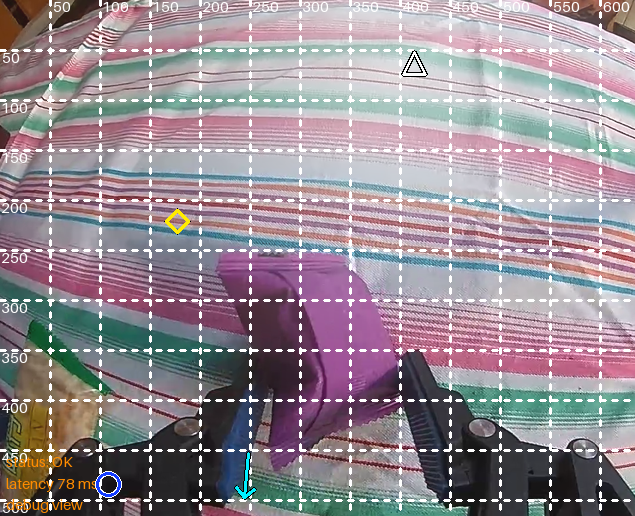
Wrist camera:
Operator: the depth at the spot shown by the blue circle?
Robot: Roughly 0.058 m.
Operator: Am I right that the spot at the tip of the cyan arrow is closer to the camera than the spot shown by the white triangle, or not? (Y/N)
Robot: Y
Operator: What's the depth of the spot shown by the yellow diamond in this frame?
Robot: Maybe 0.161 m.
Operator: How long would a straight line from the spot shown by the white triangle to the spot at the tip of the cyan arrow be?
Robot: 0.229 m
